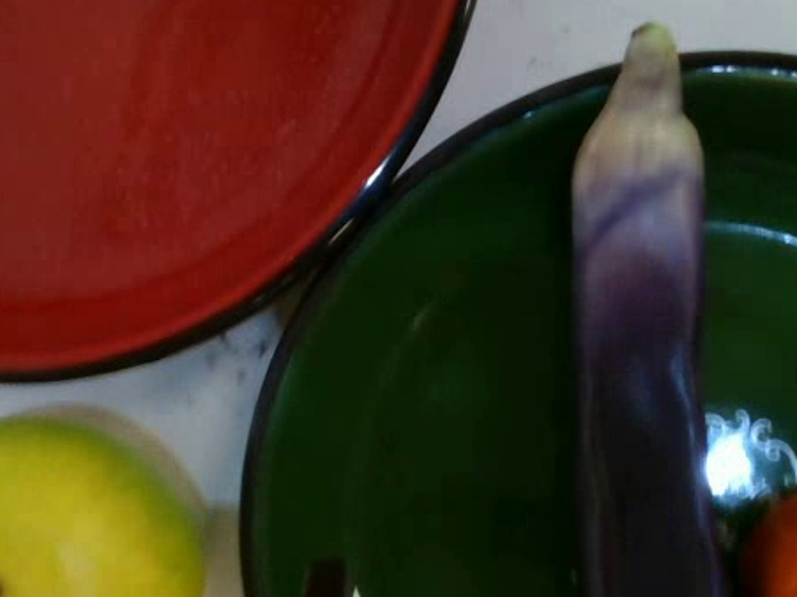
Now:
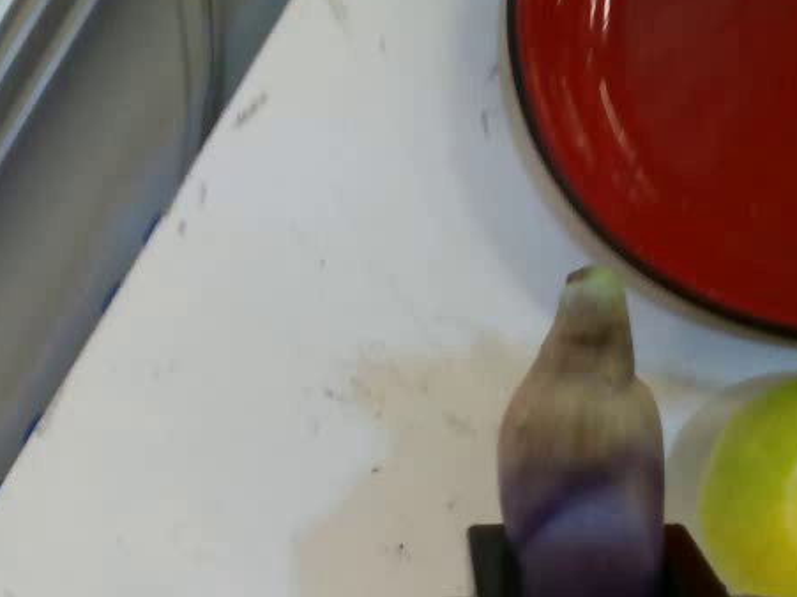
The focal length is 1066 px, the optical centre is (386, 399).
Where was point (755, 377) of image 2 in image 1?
[3, 415]
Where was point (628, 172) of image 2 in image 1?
out of view
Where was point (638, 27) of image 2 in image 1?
out of view
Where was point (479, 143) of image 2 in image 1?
out of view
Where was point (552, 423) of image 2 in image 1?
moved
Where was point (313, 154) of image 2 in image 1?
out of view
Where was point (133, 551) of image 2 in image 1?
out of view
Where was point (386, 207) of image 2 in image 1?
out of view
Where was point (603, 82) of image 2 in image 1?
out of view
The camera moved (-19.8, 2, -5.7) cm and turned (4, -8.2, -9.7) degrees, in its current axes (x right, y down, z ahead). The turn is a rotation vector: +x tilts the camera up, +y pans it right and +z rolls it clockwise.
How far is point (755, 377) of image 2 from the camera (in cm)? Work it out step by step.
Match in image 1: (3, 415)
Lens distortion: small
Corrected for the turn = (3, 415) rotated by (-4, 8.2, 9.7) degrees = (163, 437)
Parallax in x = 163 - 755 = -592 px
Pixels from centre = 163 - 386 = -223 px
Depth = (focal length * move right - pixels from centre * move ahead) / parallax = (1066 * (-19.8) - (-223) * (-5.7)) / (-592) = (-21106.8 - 1271.1) / (-592) = -22377.9 / (-592) = 37.8 cm
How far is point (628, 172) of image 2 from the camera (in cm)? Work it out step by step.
Match in image 1: out of view, so can't triangulate
Depth ≈ 38.8 cm
